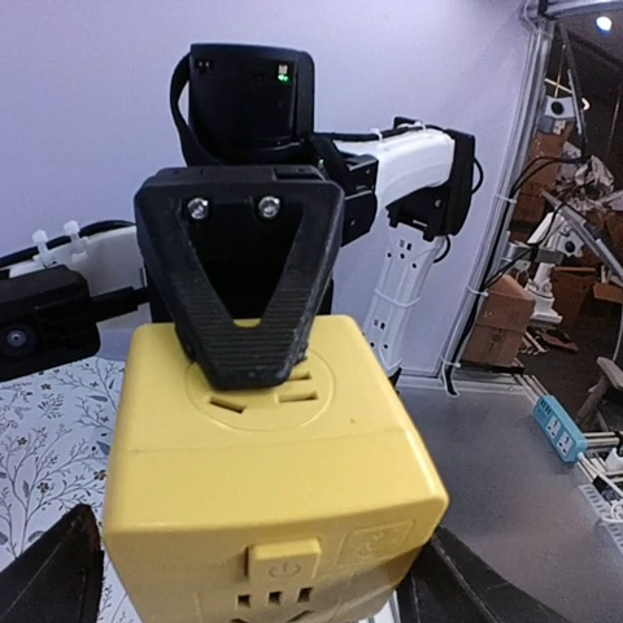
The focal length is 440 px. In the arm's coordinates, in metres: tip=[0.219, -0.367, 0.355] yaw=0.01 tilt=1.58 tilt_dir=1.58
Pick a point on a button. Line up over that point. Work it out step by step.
Button: pixel (274, 563)
Spot straight below the gripper: (248, 533)
Error right in the image ≈ 0.002 m
Error up in the image ≈ -0.022 m
Image right, in the arm's axes = (cos(yaw), sin(yaw)) = (cos(0.01), sin(0.01)) = (1.000, 0.010)
Image up, in the arm's axes = (-sin(yaw), cos(yaw)) = (-0.010, 1.000)
Move = error right × image right + error up × image up = 0.002 × (1.000, 0.010) + (-0.022) × (-0.010, 1.000) = (0.002, -0.022) m
New position = tip + move = (0.219, -0.367) + (0.002, -0.022) = (0.221, -0.389) m
Length of the move = √(0.002² + (-0.022)²) = 0.022 m
Lined up before moving (within 0.02 m)? 0.022 ≥ 0.02, so no
